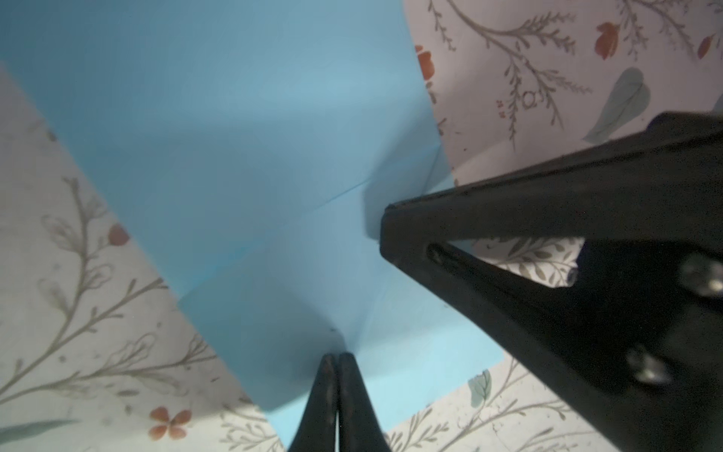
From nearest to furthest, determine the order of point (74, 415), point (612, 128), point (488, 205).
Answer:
point (488, 205) < point (74, 415) < point (612, 128)

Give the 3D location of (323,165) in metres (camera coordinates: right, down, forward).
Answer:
(-0.005, -0.018, 0.082)

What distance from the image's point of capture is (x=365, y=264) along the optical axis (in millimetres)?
92

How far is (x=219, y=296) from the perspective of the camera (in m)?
0.08

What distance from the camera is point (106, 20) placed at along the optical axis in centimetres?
6.4

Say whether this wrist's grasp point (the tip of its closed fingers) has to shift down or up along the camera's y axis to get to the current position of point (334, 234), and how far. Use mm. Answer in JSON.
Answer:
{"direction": "up", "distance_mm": 47}

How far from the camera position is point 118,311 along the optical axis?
7.9 centimetres

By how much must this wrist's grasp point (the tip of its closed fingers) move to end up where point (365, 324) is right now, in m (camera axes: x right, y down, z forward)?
(0.010, -0.015, 0.002)

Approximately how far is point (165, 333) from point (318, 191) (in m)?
0.07

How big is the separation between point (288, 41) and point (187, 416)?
0.12m

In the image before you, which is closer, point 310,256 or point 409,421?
point 310,256

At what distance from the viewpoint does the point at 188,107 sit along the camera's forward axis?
2.82 inches

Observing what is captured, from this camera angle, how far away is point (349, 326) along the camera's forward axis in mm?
95

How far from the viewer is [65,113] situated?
66 millimetres

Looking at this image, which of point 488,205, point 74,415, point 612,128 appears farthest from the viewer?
point 612,128

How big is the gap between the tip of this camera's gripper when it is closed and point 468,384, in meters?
0.06

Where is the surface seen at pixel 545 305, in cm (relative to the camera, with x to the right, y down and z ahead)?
(6.3, 2.3, 7.7)

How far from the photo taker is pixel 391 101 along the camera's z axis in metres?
0.08

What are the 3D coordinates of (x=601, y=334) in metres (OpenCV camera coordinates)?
(0.068, 0.027, 0.065)

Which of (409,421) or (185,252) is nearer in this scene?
(185,252)

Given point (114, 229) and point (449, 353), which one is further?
point (449, 353)

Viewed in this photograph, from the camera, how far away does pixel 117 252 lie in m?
0.08

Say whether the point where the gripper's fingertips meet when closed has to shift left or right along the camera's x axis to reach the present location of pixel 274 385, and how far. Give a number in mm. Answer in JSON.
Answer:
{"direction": "left", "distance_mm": 24}

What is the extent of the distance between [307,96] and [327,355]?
8.3 cm

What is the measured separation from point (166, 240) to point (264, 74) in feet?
0.18

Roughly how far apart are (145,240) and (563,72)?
15.3 cm

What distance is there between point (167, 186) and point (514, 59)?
0.399 ft
